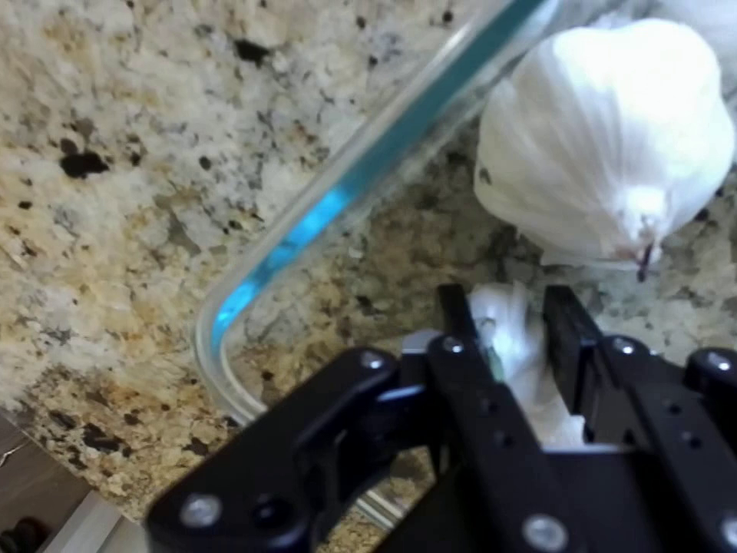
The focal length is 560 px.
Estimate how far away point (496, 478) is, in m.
0.078
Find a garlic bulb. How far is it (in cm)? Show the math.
Pixel: (605, 147)
Endpoints: (524, 57), (692, 216)
Size in the image = √((692 - 524)² + (216 - 57)²) = 231 px
True size ≈ 5.4 cm
Depth = focal length × true size / size in the image = 560 × 5.4 / 231 = 13.1 cm
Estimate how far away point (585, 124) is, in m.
0.122
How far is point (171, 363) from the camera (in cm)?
23.8
